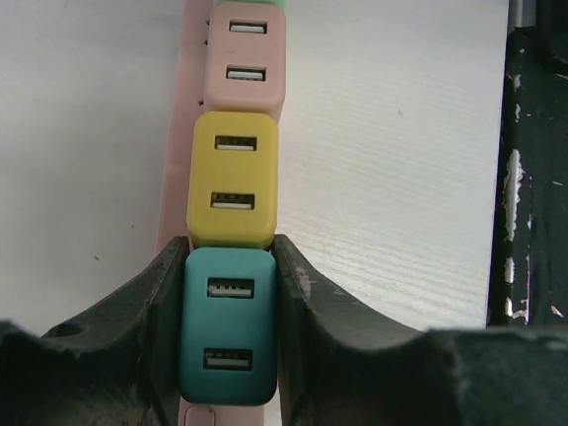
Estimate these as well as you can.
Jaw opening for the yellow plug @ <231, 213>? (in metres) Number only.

0.025

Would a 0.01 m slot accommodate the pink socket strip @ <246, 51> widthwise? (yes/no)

no

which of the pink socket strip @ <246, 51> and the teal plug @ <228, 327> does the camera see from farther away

pink socket strip

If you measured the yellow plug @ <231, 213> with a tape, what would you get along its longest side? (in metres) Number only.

0.040

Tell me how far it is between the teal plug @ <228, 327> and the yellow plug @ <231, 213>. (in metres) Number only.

0.030

